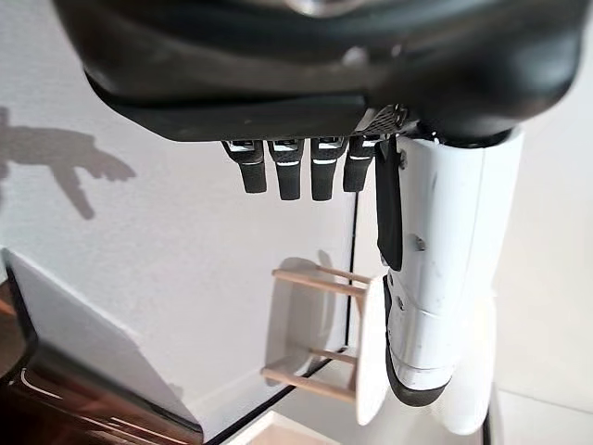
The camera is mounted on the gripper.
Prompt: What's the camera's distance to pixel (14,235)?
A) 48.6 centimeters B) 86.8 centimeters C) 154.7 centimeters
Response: A) 48.6 centimeters

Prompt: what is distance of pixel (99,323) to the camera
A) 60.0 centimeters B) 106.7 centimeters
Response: A) 60.0 centimeters

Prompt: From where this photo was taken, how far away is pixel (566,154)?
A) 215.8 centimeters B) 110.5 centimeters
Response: B) 110.5 centimeters

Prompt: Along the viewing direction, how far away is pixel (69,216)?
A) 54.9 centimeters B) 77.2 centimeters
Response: A) 54.9 centimeters

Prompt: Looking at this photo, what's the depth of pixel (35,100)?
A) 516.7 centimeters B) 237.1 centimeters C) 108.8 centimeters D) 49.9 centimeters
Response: D) 49.9 centimeters

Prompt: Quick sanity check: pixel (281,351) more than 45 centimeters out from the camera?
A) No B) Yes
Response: B) Yes

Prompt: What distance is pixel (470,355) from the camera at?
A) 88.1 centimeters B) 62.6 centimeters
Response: A) 88.1 centimeters

